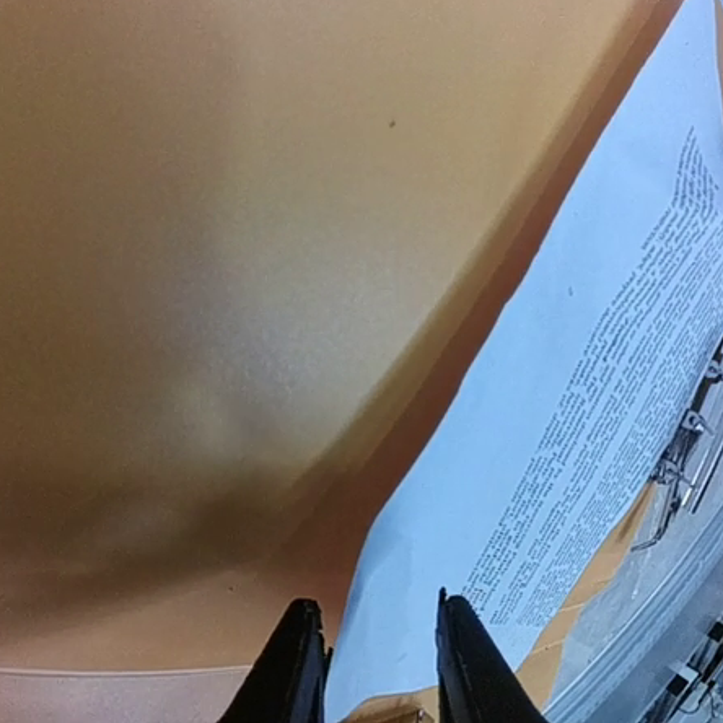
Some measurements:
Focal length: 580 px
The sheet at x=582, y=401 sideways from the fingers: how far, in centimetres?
I need to move sideways to line up with the sheet at x=582, y=401, and the move is 5.9 centimetres to the right.
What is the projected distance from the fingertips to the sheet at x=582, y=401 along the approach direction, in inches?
The axial distance from the jaws to the sheet at x=582, y=401 is 2.7 inches.
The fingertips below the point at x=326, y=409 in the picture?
Yes.
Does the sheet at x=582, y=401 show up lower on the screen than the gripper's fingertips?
No.
